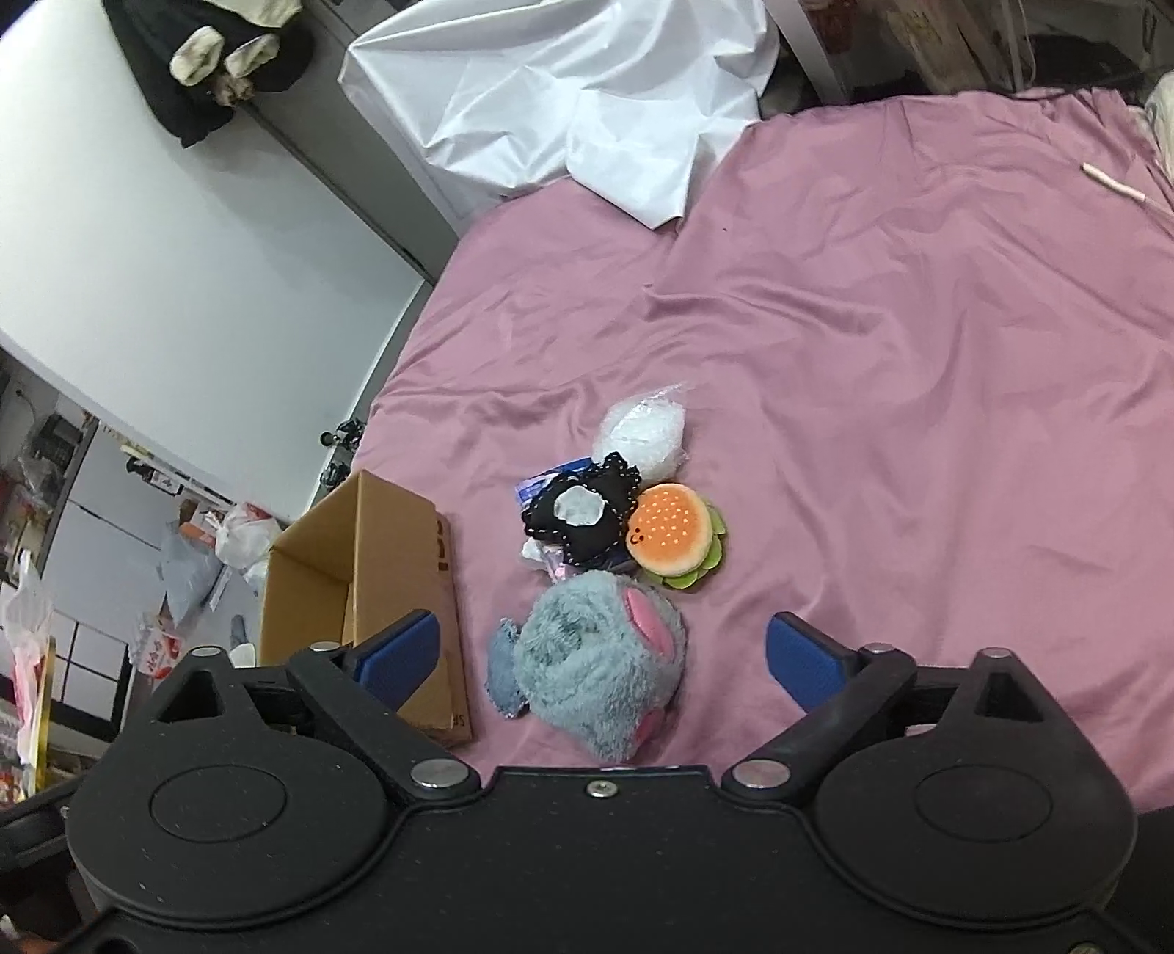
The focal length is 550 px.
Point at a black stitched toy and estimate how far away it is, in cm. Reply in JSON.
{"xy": [579, 517], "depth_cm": 29.6}
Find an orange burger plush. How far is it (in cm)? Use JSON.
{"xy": [672, 535], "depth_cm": 28.8}
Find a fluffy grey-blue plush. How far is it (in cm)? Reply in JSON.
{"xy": [602, 668], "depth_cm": 23.9}
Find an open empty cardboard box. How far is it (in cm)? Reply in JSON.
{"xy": [382, 579], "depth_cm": 34.1}
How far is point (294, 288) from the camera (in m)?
1.314
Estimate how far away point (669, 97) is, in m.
0.570
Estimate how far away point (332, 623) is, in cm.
44.6
